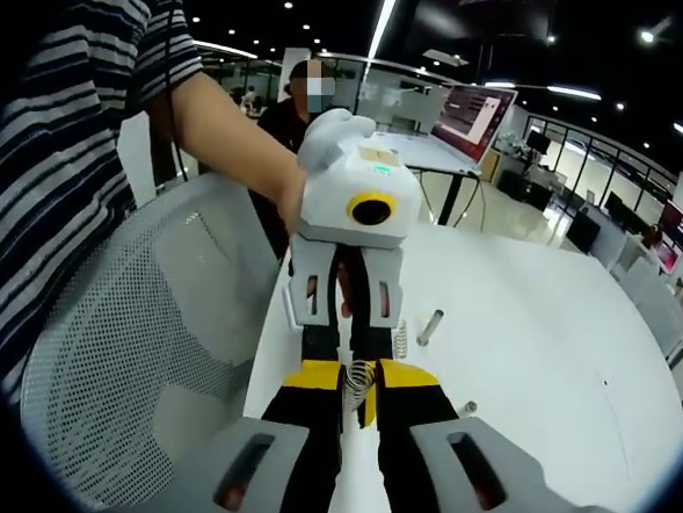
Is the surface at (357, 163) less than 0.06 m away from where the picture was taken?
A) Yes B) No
B)

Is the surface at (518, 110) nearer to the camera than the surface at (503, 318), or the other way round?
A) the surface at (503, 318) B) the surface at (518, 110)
A)

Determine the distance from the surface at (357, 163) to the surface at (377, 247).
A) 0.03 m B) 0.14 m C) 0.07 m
C)

